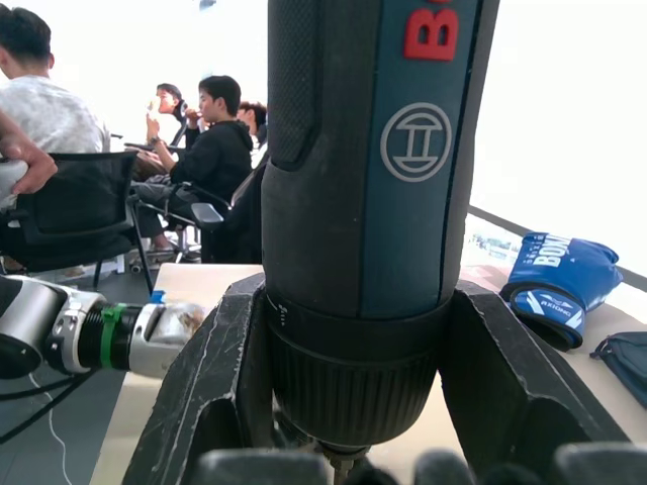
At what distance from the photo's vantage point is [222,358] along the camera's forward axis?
6.1cm

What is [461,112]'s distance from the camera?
0.061m

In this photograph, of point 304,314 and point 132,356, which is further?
point 132,356

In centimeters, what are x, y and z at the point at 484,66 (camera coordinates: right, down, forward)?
(2.4, -2.7, 6.1)

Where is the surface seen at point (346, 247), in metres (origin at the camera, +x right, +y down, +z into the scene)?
(0.003, 0.001, 0.063)

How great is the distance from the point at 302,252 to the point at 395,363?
27mm

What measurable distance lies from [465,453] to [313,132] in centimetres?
6.5

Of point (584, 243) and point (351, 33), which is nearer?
point (351, 33)

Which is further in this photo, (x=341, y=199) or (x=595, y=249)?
(x=595, y=249)

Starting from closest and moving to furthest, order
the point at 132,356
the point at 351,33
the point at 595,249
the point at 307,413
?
1. the point at 351,33
2. the point at 307,413
3. the point at 132,356
4. the point at 595,249

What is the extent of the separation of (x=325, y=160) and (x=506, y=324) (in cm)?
4.2

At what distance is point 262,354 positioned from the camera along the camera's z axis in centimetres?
7.3

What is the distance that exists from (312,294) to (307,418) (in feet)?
0.101

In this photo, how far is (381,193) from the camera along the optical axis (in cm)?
6.1

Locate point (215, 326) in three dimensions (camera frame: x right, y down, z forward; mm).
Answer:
(-19, 14, 67)

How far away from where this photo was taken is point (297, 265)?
68 millimetres

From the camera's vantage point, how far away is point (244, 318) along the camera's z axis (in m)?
0.068

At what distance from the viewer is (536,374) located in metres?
0.059

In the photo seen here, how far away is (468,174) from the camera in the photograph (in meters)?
0.066

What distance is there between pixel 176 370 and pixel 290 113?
4.3 centimetres

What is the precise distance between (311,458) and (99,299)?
33.8 cm

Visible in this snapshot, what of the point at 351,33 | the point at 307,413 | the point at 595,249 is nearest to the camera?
the point at 351,33

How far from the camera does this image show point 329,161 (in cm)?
6.0
